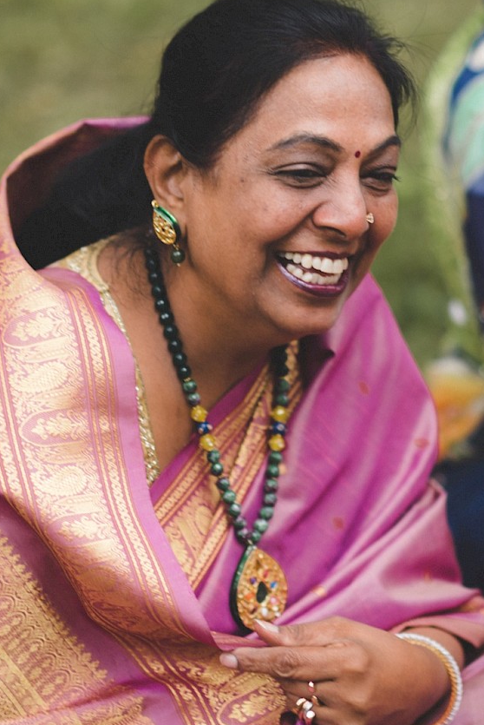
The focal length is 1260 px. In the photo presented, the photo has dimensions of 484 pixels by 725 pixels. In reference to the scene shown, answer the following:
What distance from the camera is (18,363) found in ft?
7.22

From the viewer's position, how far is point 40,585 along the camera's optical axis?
7.18ft

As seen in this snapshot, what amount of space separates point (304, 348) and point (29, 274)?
2.07ft

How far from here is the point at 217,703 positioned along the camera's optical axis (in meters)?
2.29

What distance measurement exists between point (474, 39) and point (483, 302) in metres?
0.76

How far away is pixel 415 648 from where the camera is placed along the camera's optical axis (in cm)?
244

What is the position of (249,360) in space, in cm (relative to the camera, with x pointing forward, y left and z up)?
(250, -1, 0)

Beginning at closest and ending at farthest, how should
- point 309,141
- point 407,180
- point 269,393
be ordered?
point 309,141 < point 269,393 < point 407,180

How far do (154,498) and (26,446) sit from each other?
0.30m

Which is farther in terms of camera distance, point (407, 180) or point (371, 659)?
point (407, 180)

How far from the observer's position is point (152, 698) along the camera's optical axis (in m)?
2.28

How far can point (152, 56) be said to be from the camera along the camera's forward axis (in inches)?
236

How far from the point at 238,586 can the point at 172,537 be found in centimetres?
16

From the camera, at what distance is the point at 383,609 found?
2.52m

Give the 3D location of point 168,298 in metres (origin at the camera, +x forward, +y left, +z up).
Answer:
(2.43, 0.14, 0.12)

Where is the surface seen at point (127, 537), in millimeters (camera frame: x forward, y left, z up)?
(2153, 195, -295)

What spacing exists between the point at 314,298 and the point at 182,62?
0.51 m

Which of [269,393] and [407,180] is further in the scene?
[407,180]

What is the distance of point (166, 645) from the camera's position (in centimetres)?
226

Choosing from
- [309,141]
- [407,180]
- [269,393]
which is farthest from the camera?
[407,180]

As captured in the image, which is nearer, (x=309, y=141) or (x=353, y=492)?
(x=309, y=141)

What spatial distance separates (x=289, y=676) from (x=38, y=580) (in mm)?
477

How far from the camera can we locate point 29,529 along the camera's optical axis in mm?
2165
